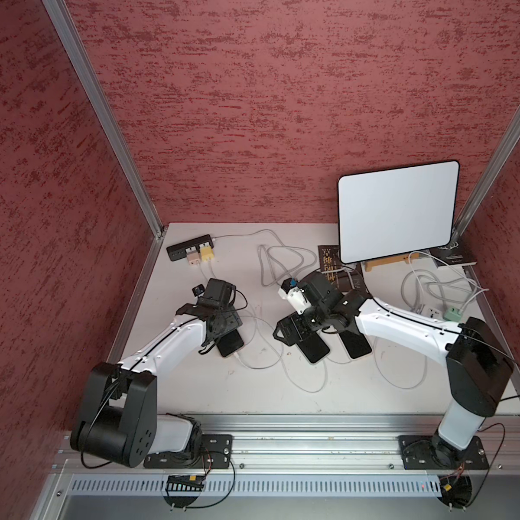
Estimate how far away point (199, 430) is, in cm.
67.7
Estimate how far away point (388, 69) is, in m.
0.82
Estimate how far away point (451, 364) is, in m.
0.46
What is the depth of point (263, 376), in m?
0.87
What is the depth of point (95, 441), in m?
0.42
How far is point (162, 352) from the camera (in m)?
0.51
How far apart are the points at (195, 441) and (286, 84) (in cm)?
89.7
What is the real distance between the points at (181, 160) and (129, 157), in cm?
16.1
